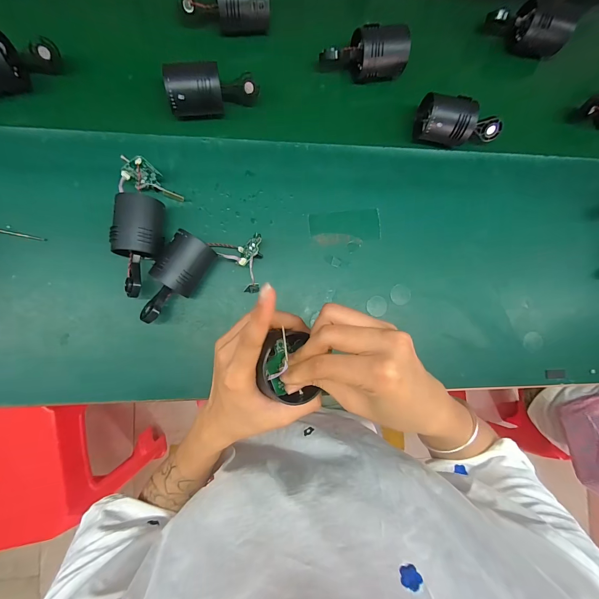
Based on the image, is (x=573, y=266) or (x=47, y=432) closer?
(x=573, y=266)

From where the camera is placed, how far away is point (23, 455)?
23.35 inches

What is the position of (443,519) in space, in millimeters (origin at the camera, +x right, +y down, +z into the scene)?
(110, 167, 231)

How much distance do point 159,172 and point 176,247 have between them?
0.376 ft

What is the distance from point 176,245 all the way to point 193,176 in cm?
12.1

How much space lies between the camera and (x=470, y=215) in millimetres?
462

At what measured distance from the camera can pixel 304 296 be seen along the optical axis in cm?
42.5

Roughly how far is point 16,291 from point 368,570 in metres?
0.471

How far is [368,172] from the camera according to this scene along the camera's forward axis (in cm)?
45.3

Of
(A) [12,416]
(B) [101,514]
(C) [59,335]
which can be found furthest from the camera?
(A) [12,416]

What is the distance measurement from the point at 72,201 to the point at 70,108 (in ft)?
1.377

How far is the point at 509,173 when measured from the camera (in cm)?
47.3

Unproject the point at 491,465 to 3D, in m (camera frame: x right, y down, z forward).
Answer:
(0.194, 0.167, 0.310)

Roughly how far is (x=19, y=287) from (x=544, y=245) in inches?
28.22

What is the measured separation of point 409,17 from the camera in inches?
32.69

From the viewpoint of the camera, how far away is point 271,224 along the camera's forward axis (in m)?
0.428

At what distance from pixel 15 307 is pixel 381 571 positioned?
0.473 meters

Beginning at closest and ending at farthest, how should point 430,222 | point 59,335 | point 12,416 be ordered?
1. point 59,335
2. point 430,222
3. point 12,416

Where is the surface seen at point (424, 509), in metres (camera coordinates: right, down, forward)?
(0.098, 0.165, 0.238)

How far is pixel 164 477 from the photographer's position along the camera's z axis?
1.036ft

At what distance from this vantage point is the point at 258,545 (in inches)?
8.35

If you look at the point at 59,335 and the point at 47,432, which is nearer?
the point at 59,335
